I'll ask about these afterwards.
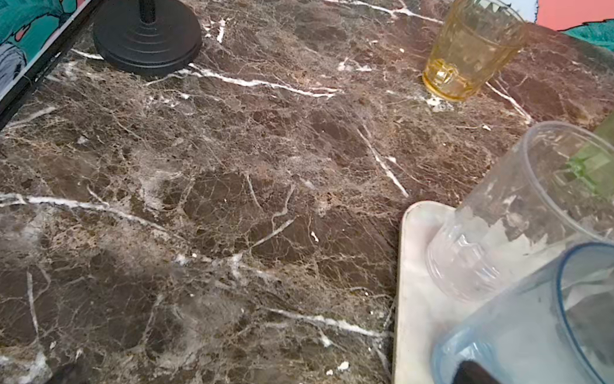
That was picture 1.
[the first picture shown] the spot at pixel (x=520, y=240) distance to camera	271 millimeters
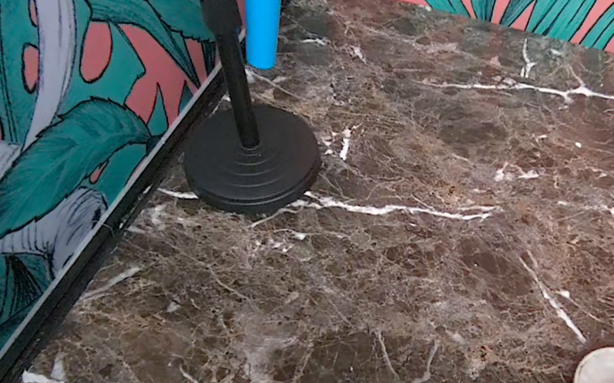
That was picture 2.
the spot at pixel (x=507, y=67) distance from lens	566 millimeters
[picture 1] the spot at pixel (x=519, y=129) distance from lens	496 millimeters
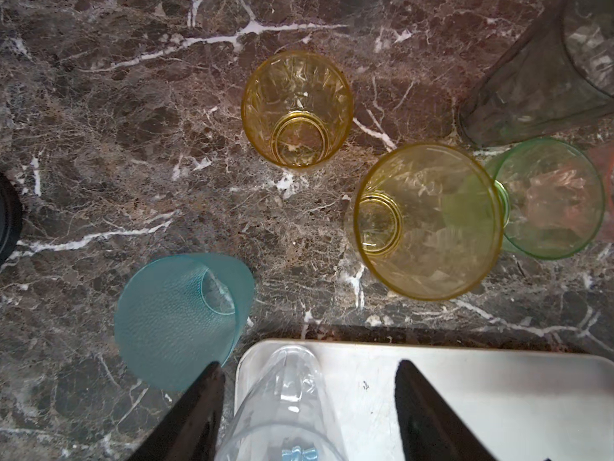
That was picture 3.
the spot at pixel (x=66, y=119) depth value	298 millimeters
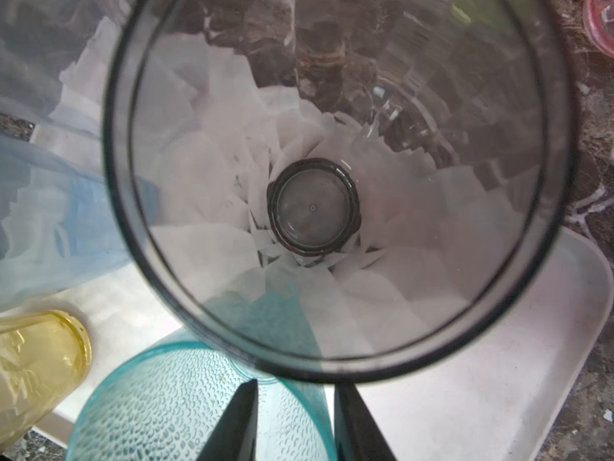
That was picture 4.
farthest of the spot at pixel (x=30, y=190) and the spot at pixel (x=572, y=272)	the spot at pixel (x=572, y=272)
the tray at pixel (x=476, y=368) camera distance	187 millimeters
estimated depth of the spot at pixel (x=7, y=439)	128 millimeters
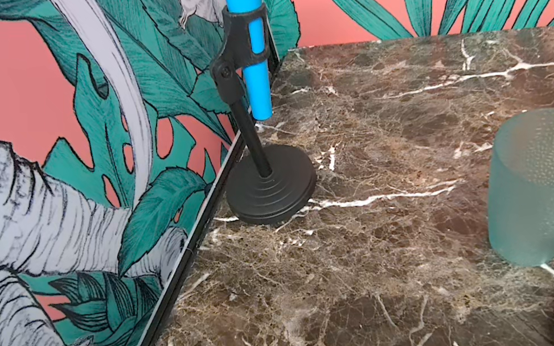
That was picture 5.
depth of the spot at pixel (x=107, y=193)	411 millimeters
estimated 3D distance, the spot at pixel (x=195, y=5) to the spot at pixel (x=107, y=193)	278 millimeters
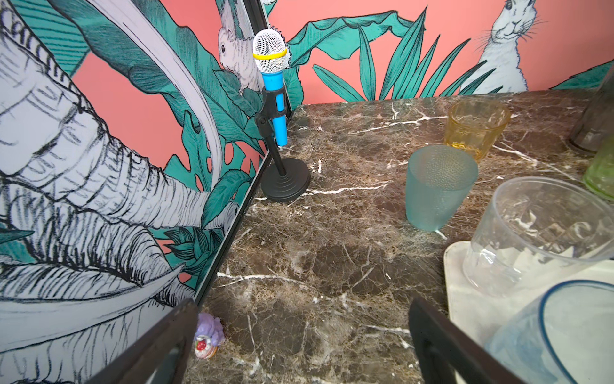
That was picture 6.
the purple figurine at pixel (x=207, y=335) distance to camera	297 millimeters
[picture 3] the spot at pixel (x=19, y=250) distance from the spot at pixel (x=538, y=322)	544 millimeters
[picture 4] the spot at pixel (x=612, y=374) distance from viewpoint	192 millimeters
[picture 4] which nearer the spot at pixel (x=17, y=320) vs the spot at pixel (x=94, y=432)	the spot at pixel (x=94, y=432)
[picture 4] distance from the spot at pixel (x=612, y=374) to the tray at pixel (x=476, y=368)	92 millimeters
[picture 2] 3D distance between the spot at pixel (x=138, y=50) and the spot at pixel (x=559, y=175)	399 millimeters
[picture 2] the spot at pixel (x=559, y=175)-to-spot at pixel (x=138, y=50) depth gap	73 millimeters
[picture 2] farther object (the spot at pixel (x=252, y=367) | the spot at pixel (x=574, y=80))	the spot at pixel (x=574, y=80)
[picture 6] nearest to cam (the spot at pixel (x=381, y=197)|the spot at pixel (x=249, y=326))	the spot at pixel (x=249, y=326)
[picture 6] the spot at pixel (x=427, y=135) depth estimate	483 millimeters
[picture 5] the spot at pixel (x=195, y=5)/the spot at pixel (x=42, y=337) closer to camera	the spot at pixel (x=42, y=337)
